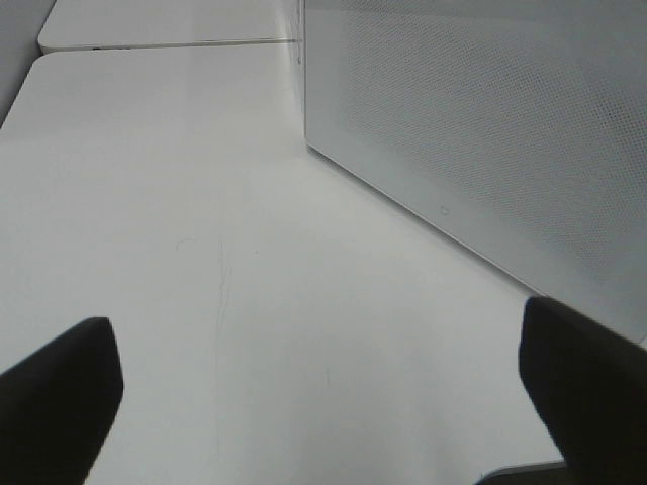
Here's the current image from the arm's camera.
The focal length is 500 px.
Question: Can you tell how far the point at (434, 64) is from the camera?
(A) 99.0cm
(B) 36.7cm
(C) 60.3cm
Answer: (B)

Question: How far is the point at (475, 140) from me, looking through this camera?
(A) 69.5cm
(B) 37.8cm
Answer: (B)

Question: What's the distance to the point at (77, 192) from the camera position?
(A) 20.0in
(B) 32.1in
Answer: (A)

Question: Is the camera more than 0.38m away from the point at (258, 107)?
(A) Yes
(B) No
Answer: (A)

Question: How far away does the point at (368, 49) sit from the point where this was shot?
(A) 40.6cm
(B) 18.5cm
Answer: (A)

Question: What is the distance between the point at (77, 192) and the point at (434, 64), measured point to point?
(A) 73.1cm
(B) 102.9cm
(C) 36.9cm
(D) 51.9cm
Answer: (C)

